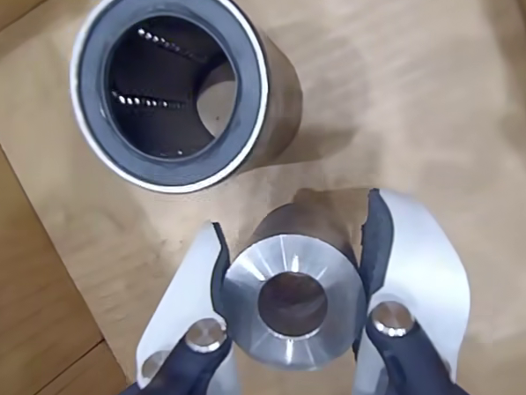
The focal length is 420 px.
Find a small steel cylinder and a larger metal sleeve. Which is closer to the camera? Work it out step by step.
Small steel cylinder: at (288, 309), depth ≈ 11.4 cm
Larger metal sleeve: at (174, 82), depth ≈ 13.8 cm
Comparison: 11.4 < 13.8
Closer: small steel cylinder
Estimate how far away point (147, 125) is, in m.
0.117
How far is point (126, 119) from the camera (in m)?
0.108
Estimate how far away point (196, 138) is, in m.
0.151
